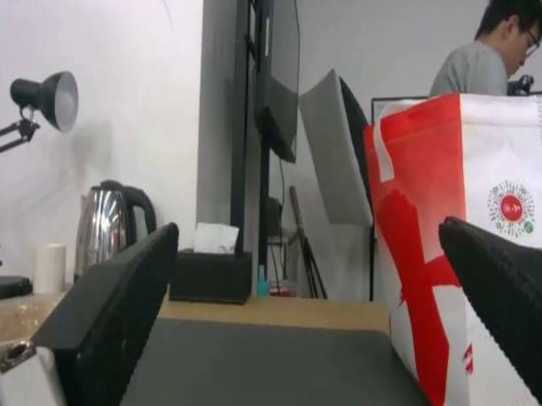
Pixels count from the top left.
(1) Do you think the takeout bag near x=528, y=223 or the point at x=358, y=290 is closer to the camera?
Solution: takeout bag near x=528, y=223
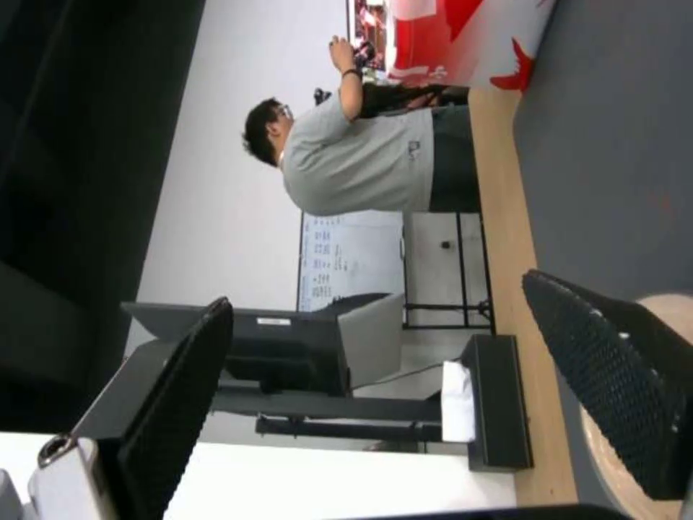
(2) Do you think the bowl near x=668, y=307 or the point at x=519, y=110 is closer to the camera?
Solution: bowl near x=668, y=307
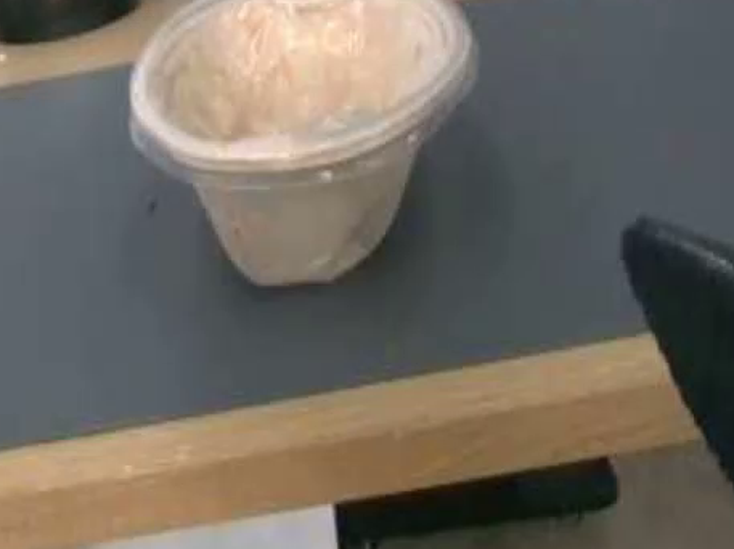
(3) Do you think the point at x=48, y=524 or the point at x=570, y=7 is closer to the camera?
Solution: point at x=48, y=524
